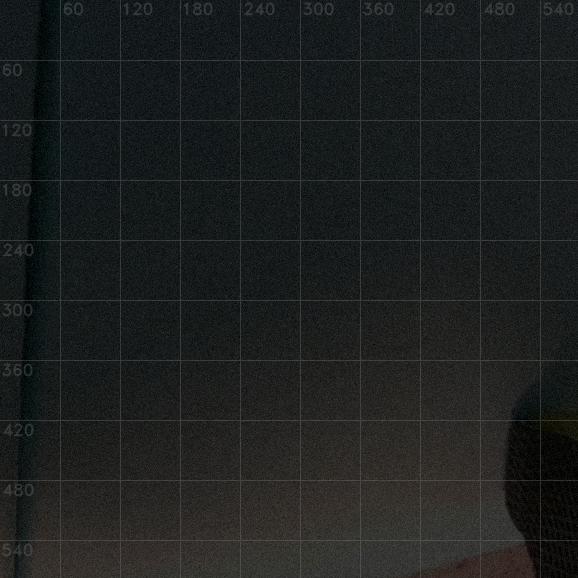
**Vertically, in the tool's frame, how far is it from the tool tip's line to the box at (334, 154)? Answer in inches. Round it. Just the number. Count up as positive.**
+2

